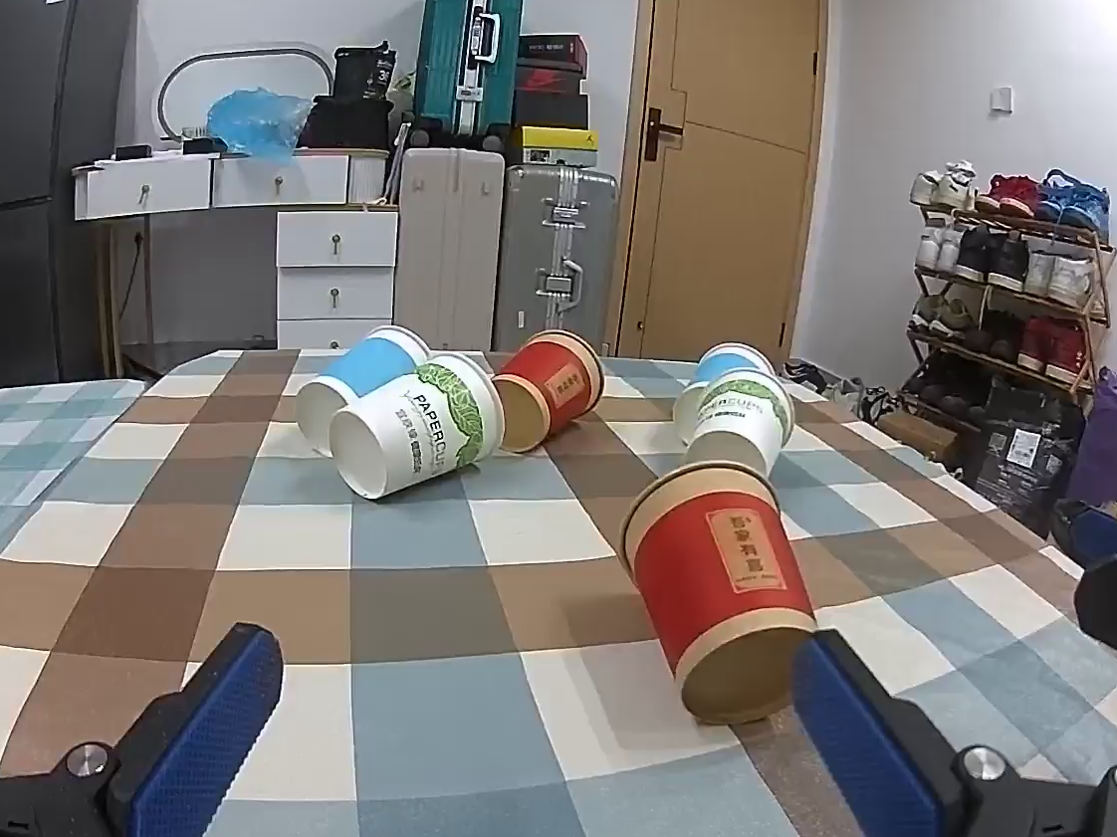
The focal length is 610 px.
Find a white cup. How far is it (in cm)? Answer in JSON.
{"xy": [437, 418], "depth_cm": 33.5}
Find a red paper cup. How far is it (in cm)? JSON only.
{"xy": [708, 552], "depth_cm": 20.8}
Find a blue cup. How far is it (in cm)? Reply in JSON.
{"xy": [392, 350], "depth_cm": 39.8}
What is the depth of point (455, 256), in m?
1.684
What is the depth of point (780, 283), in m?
2.539
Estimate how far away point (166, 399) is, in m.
0.449
